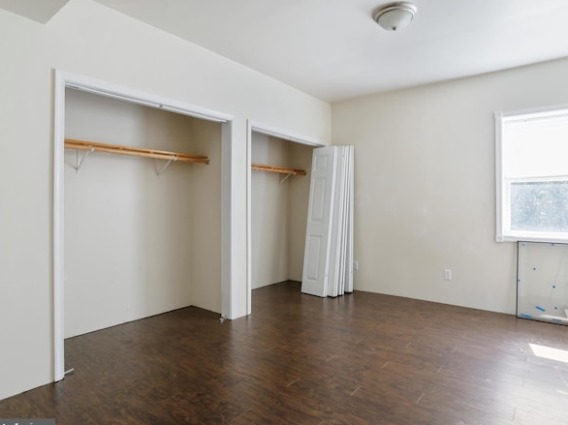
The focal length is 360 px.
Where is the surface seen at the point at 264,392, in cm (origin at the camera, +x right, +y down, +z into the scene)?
(-13, 116, 233)

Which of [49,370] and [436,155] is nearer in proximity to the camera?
[49,370]

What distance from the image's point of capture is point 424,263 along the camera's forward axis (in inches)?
179

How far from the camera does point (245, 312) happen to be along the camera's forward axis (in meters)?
3.95

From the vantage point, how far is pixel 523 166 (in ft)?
13.1

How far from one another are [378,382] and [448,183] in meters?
2.81

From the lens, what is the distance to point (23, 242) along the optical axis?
2.37m

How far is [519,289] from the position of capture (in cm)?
391

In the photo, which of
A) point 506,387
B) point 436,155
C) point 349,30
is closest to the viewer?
point 506,387

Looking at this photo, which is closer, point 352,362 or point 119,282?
point 352,362

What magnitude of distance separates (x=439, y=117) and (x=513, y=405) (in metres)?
3.29

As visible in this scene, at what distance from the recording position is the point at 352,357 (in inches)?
113

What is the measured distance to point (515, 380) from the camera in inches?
97.6

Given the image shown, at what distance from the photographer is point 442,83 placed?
172 inches

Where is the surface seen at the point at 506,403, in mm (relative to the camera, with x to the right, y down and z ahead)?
(1366, 1172, 2196)

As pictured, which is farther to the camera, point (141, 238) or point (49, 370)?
point (141, 238)

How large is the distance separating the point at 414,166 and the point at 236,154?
7.63 feet

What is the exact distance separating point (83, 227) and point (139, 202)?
23.9 inches

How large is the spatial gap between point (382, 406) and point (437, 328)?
1642mm

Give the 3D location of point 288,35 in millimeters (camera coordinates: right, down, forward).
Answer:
(40, -1579, 3202)

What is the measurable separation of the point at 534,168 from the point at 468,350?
7.35ft

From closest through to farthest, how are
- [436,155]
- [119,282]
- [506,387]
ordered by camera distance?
[506,387] < [119,282] < [436,155]

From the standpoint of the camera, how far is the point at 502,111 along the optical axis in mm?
3987
